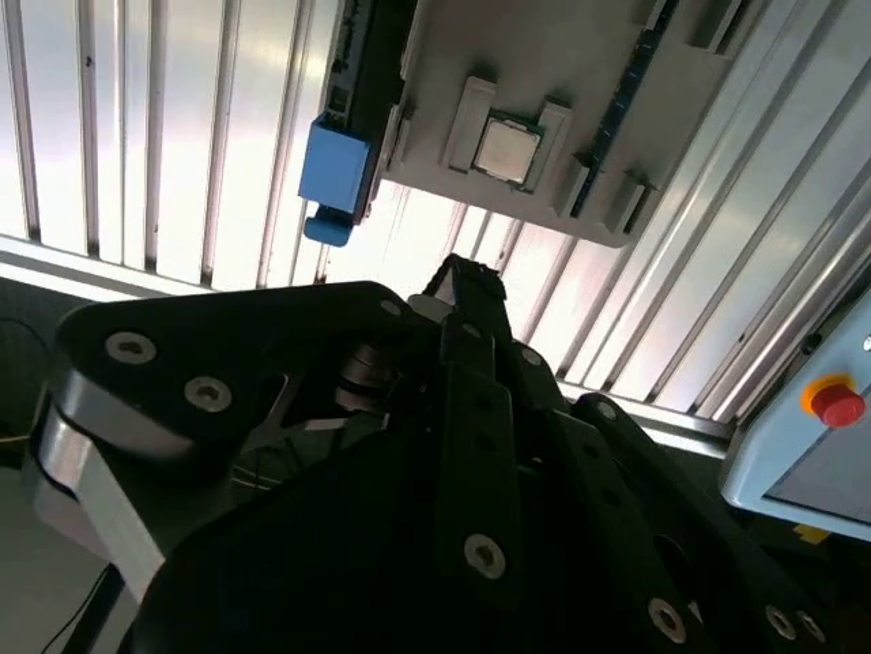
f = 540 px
[request] will need to grip the red button seen at (836,405), how wide is it
(in mm) Return JSON.
[reply] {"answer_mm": 30}
